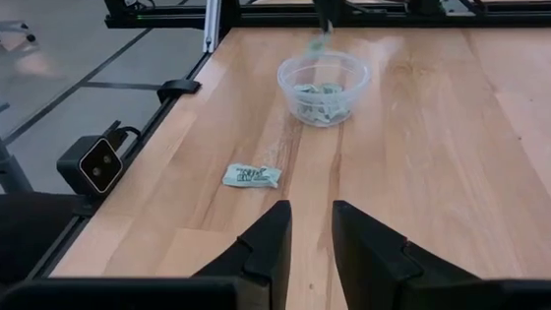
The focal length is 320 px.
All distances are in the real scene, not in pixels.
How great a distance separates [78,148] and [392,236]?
31.6 cm

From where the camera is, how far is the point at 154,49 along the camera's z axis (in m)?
2.741

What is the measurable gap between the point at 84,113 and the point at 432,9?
7.112ft

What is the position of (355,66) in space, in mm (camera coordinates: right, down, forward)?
(96, -106, 379)

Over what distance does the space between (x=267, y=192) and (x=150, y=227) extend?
0.113m

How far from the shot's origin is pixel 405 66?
46.6 cm

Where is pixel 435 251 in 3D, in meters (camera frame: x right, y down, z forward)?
(0.128, 0.077, 0.249)

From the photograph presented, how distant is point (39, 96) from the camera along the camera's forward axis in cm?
232.7

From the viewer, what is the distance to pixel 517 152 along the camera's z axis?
1.051 feet

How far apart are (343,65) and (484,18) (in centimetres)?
32.8

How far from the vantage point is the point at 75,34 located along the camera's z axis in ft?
10.486

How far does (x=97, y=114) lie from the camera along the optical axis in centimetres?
206.8

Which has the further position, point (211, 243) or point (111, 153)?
point (111, 153)

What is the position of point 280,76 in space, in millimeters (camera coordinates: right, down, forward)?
(6, -91, 370)

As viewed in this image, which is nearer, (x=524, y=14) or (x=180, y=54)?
(x=524, y=14)

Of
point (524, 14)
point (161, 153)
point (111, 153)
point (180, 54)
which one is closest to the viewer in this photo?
point (111, 153)

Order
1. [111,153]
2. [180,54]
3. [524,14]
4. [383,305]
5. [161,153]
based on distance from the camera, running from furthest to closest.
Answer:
1. [180,54]
2. [524,14]
3. [161,153]
4. [111,153]
5. [383,305]

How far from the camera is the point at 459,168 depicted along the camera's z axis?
311 mm

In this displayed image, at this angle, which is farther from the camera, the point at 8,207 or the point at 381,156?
the point at 8,207

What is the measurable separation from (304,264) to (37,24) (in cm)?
450.2

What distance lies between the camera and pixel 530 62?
0.447 meters

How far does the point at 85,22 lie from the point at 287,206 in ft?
13.824

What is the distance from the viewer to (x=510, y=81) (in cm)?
41.7
